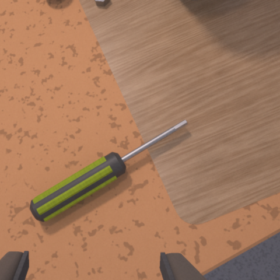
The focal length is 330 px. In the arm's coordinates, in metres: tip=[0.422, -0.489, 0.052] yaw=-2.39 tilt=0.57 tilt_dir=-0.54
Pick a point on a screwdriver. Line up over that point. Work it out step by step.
Screwdriver: at (88, 180)
Going straight down, the gripper lands at: (124, 256)
Gap right in the image ~ -0.023 m
Gap up in the image ~ 0.050 m
Image right, in the arm's axes = (cos(yaw), sin(yaw)) = (cos(-2.39), sin(-2.39)) = (-0.731, -0.683)
Image up, in the arm's axes = (-sin(yaw), cos(yaw)) = (0.683, -0.731)
Move = gap right * image right + gap up * image up = -0.023 * (-0.731, -0.683) + 0.050 * (0.683, -0.731) = (0.051, -0.021) m
New position = tip + move = (0.422, -0.489) + (0.051, -0.021) = (0.473, -0.510) m
Length of the move = sqrt(0.051**2 + (-0.021)**2) = 0.055 m
Lined up before the move (within 0.02 m)? 0.055 >= 0.02, so no
